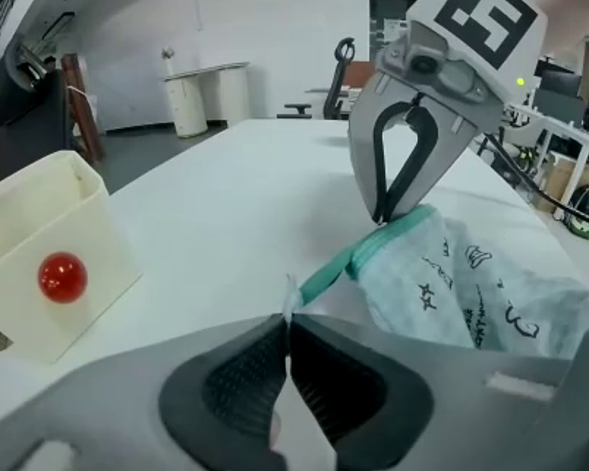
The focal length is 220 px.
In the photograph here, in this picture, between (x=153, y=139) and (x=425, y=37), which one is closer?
(x=425, y=37)

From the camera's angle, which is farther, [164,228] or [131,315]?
[164,228]

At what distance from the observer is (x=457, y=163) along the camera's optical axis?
0.34 metres

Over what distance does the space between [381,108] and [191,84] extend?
2.77m

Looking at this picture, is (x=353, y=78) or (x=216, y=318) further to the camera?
(x=353, y=78)

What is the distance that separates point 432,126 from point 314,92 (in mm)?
2127

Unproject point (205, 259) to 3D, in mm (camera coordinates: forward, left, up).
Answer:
(184, 77, -22)

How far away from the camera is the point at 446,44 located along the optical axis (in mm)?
97

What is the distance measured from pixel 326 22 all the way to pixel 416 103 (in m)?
2.50

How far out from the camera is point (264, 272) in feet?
0.56

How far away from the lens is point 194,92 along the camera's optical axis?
2.10m

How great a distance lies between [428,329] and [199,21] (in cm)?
329.4

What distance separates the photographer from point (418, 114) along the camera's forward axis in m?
0.15

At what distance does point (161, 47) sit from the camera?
6.665ft

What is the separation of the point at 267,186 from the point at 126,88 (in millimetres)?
4158

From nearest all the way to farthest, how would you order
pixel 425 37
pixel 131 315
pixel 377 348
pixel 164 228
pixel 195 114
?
pixel 377 348, pixel 425 37, pixel 131 315, pixel 164 228, pixel 195 114

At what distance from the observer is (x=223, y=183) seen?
11.46 inches

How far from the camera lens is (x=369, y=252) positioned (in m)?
0.14

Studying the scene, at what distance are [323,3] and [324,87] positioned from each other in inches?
34.91

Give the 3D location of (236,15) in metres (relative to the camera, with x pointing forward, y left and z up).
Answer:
(1.678, 0.619, 2.418)

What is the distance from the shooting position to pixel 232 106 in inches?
81.71

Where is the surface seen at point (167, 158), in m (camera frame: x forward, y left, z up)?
(1.851, 1.227, 0.724)

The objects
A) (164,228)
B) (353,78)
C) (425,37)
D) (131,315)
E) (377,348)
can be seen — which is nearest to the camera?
(377,348)
